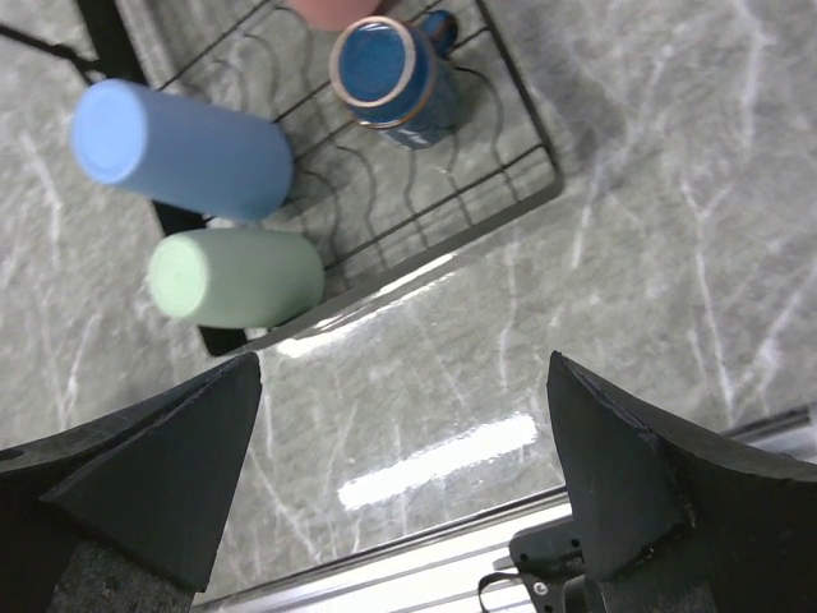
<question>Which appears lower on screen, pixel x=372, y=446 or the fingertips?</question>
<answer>pixel x=372, y=446</answer>
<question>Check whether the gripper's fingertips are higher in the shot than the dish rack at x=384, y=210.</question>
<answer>no</answer>
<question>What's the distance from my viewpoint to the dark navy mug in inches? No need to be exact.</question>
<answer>11 inches</answer>
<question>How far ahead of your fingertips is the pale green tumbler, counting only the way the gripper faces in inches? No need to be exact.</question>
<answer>5 inches</answer>
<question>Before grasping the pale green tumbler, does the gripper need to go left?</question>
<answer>yes</answer>
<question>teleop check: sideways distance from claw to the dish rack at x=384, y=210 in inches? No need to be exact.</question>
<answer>left by 1 inch</answer>
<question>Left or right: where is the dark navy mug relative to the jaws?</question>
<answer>left</answer>
